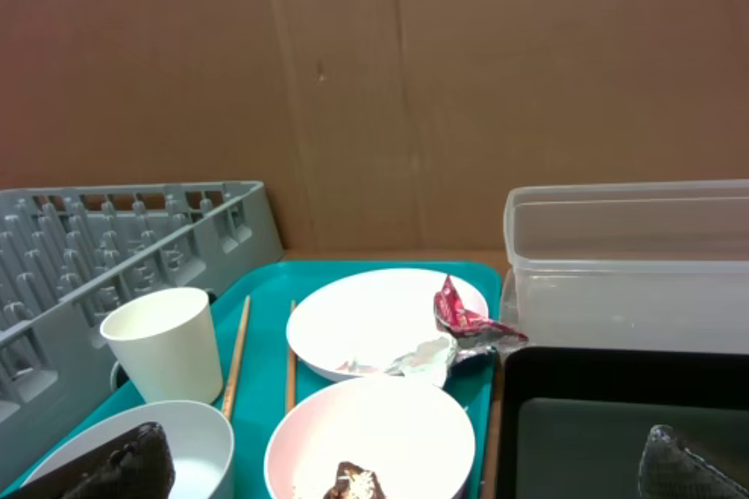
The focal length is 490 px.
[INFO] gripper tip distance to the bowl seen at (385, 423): 244 millimetres.
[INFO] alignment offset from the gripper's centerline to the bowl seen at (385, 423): Left: 13 millimetres, then down: 159 millimetres.
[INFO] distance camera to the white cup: 364 millimetres.
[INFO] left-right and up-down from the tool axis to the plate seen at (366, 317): Left: 40 millimetres, then down: 177 millimetres.
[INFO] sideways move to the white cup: Left: 177 millimetres.
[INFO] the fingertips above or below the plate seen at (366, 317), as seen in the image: Below.
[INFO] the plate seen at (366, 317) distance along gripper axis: 360 millimetres.
